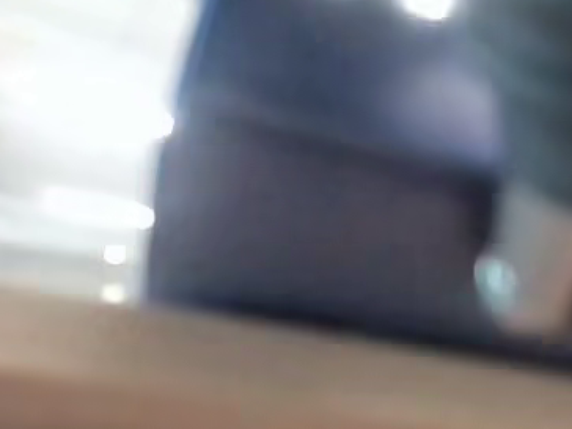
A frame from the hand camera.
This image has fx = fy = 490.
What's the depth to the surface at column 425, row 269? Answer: 13.0 centimeters or so.
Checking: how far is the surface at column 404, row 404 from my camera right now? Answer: The depth is 12.7 centimeters.
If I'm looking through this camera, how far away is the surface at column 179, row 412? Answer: It's about 12.4 centimeters away.
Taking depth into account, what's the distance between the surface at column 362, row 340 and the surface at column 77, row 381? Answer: 7.6 centimeters
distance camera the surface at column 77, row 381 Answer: 11.4 centimeters or so.
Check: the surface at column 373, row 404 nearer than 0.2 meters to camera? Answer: yes
